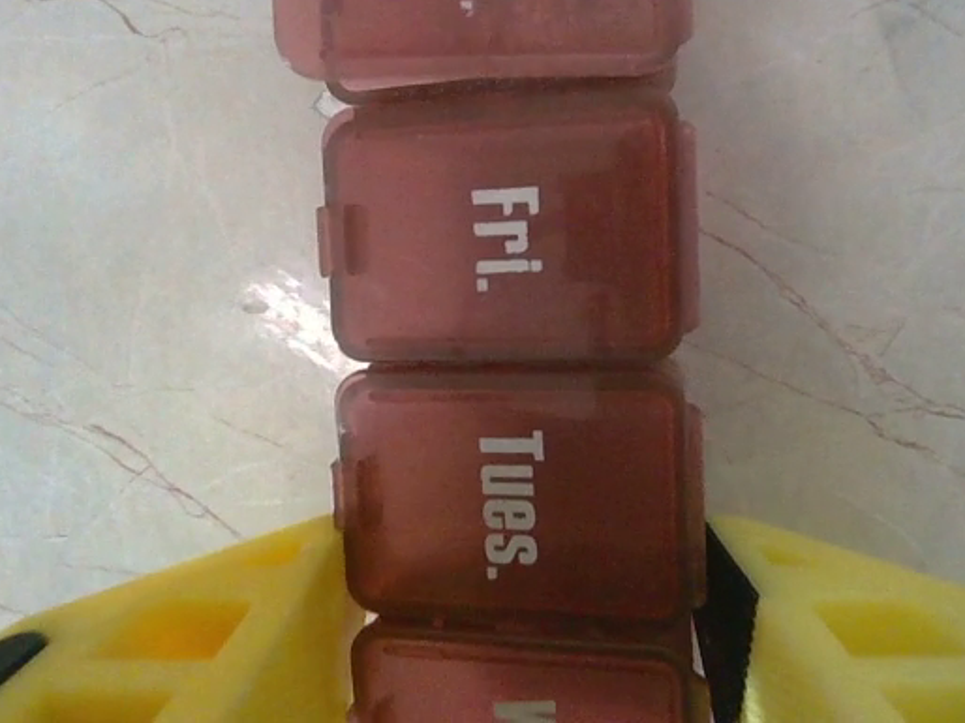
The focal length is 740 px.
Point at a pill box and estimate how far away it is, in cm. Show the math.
Position in the image: (498, 226)
Edge pixels: (320, 233), (695, 222)
Apparent span = sqrt((695 - 320)^2 + (233 - 222)^2) = 375 px
True span: about 4.0 cm
Depth = focal length * true span / apparent span = 740 * 4.0 / 375 = 7.9 cm
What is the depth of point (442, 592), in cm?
8.2
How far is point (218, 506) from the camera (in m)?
0.12
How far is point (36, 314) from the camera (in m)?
0.12
